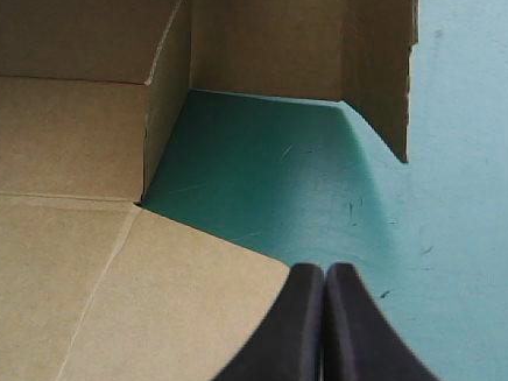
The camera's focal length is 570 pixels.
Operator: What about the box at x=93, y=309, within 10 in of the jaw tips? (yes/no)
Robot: Yes
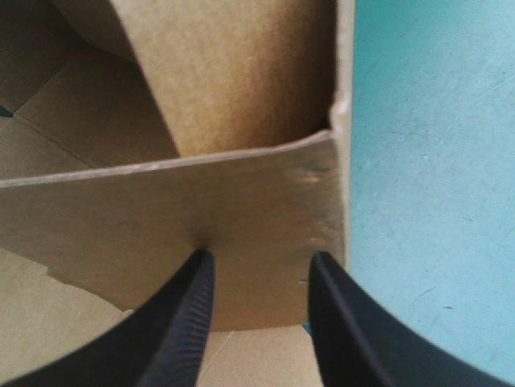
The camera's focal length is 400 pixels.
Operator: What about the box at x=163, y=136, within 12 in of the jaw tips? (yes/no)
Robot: Yes
